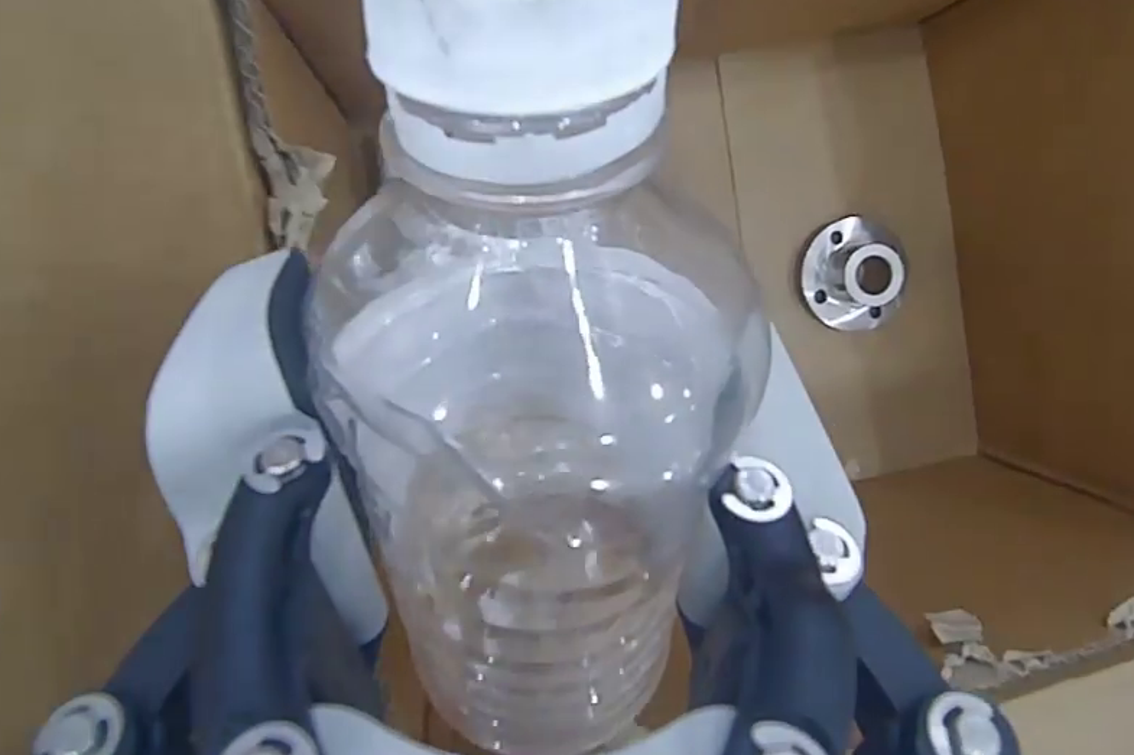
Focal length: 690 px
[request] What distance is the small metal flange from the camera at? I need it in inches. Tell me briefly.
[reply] Approximately 13.7 inches.
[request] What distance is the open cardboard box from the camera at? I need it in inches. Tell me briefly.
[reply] Approximately 10.5 inches.
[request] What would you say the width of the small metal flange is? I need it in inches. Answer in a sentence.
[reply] I'd estimate 2.2 inches.
